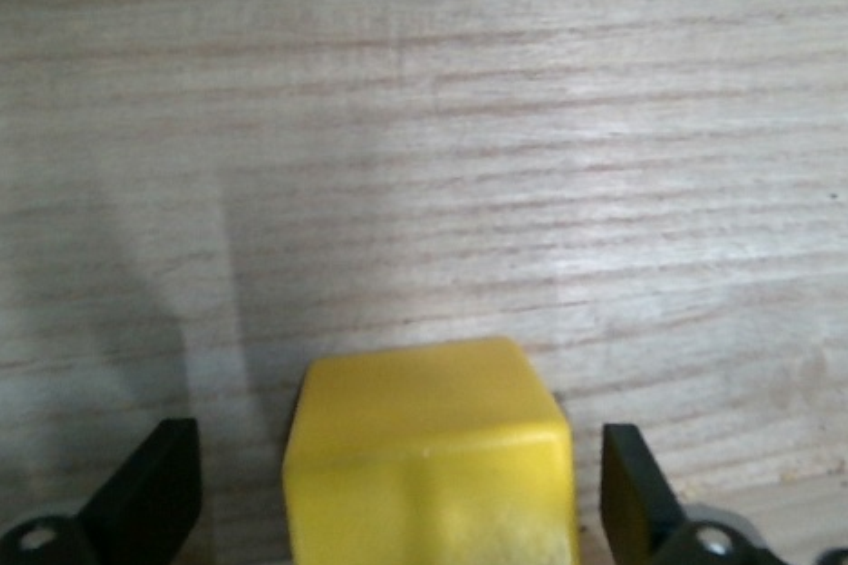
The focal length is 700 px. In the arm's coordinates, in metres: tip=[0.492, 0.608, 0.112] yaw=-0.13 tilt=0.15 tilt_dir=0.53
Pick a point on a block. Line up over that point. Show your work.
Block: at (426, 477)
Where the gripper would land: (407, 442)
Gap right in the image ~ 0.001 m
Gap up in the image ~ 0.010 m, ignoring height (the point only appears below the landing spot because of the viewpoint)
Image right, in the arm's axes = (cos(yaw), sin(yaw)) = (cos(-0.13), sin(-0.13)) = (0.992, -0.130)
Image up, in the arm's axes = (-sin(yaw), cos(yaw)) = (0.130, 0.992)
Move = gap right * image right + gap up * image up = 0.001 * (0.992, -0.130) + 0.010 * (0.130, 0.992) = (0.002, 0.010) m
New position = tip + move = (0.492, 0.608) + (0.002, 0.010) = (0.494, 0.618) m
Distance to move = sqrt(0.002**2 + 0.010**2) = 0.010 m
Lined up already (within 0.02 m)? 0.010 < 0.02, so yes
